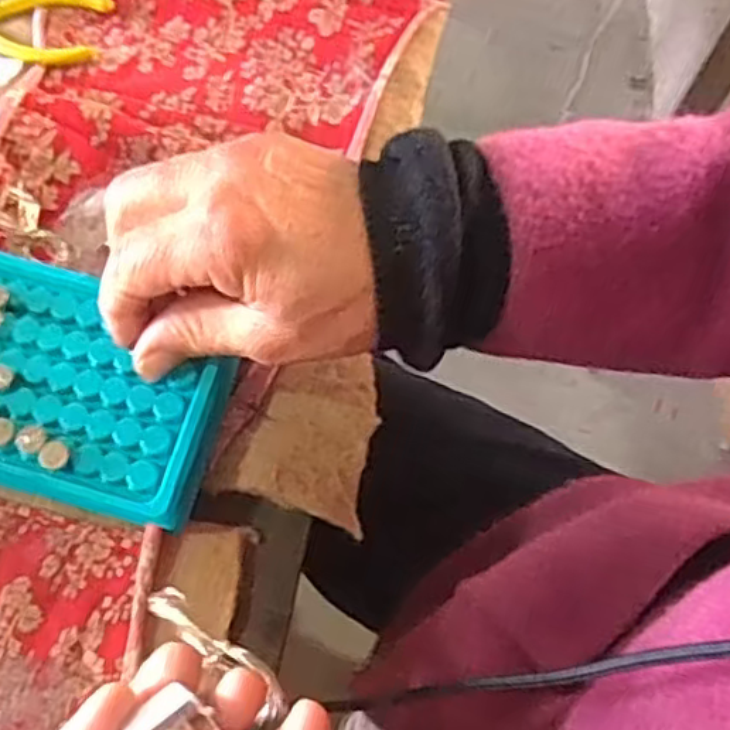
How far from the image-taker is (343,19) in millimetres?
487

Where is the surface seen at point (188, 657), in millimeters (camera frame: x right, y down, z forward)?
(-55, 90, 242)

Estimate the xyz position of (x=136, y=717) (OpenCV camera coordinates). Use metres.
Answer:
(-0.066, 0.102, 0.224)

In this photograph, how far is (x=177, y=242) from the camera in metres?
0.281

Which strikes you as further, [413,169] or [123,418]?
[123,418]

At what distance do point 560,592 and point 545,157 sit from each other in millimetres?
212

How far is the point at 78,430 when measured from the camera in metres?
0.323

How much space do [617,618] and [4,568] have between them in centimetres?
27.7

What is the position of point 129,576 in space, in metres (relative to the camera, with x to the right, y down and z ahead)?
(-0.096, 0.087, 0.321)

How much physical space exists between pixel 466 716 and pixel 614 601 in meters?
0.089

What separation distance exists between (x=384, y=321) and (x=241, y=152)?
0.074 meters

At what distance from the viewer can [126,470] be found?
1.040 ft

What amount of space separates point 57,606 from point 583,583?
9.78 inches

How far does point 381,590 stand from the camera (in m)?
0.655

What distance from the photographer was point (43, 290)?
0.352 metres

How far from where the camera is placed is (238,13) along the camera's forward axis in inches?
18.97

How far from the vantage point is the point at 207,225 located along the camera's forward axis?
0.902 feet

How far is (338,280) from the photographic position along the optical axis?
0.935 ft

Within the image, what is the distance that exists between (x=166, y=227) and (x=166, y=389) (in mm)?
75
